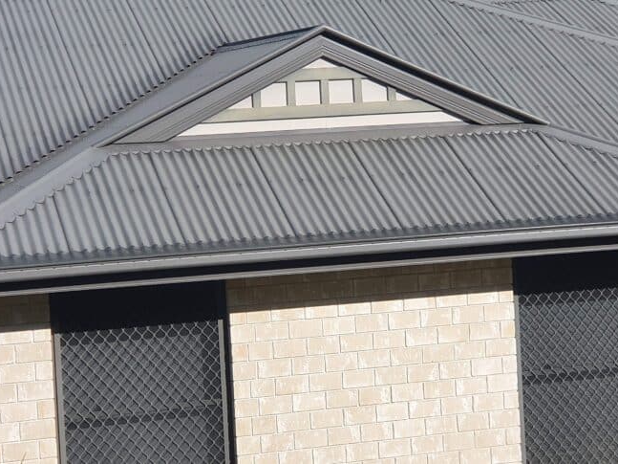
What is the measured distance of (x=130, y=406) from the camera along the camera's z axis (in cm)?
1032

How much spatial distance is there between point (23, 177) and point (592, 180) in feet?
15.6

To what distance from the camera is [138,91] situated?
517 inches

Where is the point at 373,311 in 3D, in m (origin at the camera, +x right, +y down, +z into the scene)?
(0.52, 0.63, 10.69)

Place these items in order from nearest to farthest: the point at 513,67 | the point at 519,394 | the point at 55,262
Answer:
the point at 55,262 < the point at 519,394 < the point at 513,67

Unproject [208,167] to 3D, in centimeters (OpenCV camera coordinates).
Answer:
(-81, -52, 1086)

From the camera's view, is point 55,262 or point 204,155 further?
point 204,155

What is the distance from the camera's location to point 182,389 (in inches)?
412

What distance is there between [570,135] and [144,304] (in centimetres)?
416

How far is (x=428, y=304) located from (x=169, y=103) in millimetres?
2721

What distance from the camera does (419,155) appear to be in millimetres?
11333

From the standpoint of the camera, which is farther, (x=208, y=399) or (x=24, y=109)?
(x=24, y=109)

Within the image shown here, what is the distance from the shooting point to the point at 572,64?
14224mm

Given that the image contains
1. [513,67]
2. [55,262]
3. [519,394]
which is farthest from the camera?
[513,67]

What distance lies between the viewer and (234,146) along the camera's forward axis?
1116cm

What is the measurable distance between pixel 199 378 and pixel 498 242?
2.55 m

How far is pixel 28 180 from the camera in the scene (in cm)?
1086

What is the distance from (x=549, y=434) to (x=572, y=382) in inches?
18.9

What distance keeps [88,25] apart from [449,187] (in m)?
5.36

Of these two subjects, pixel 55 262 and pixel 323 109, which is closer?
pixel 55 262

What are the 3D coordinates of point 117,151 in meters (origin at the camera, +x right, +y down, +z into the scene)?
(-1.56, -0.65, 10.98)

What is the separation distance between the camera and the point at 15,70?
1347 centimetres

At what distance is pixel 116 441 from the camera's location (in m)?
10.3
